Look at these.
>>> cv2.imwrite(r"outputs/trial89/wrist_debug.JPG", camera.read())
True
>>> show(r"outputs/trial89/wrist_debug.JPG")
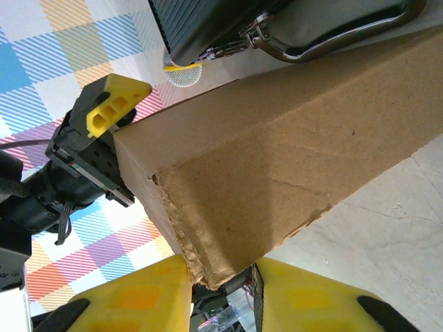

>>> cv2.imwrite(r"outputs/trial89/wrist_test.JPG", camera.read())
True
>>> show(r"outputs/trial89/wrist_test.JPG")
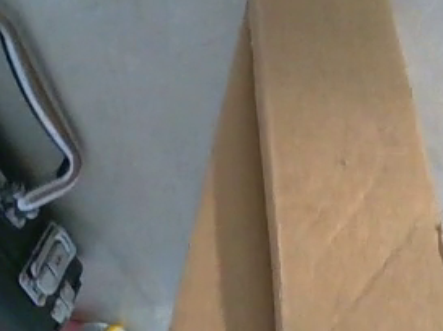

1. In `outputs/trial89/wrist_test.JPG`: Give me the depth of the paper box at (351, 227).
Around 12.7cm
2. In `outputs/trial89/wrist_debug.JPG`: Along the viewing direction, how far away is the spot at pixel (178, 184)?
Around 7.1cm
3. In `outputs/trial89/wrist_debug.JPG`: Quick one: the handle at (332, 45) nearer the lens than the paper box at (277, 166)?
No
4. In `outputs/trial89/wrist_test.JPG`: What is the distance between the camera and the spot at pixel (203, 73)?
Around 24.9cm
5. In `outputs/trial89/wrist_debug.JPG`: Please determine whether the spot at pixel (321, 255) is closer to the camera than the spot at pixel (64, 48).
Yes
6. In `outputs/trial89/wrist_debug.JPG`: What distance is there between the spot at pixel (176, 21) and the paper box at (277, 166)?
Around 17.3cm
